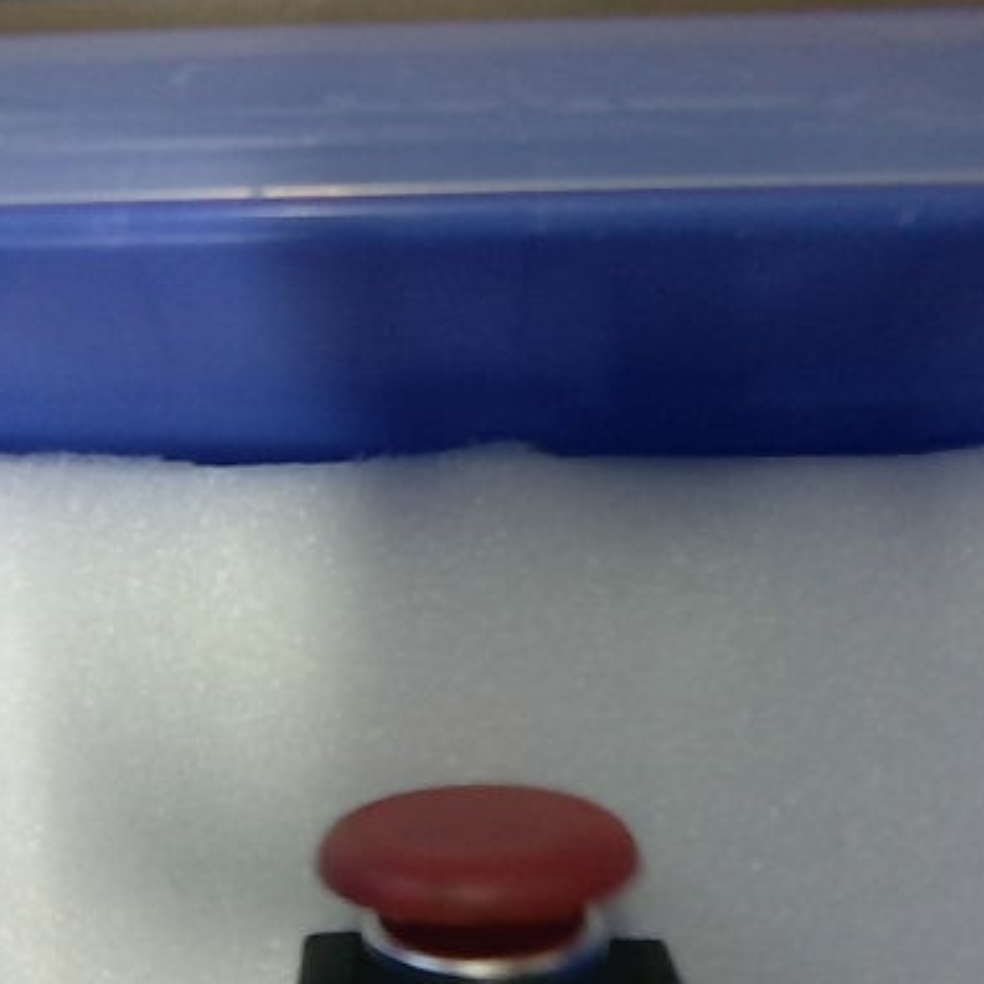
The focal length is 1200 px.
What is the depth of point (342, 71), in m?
0.14
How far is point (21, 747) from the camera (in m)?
0.17
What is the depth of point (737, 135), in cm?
13.0
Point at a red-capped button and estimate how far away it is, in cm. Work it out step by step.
Location: (473, 863)
Endpoints: (321, 870), (634, 870)
Size in the image = 634 - 321 = 313 px
True size ~ 3.7 cm
Depth = focal length * true size / size in the image = 1200 * 3.7 / 313 = 14.2 cm
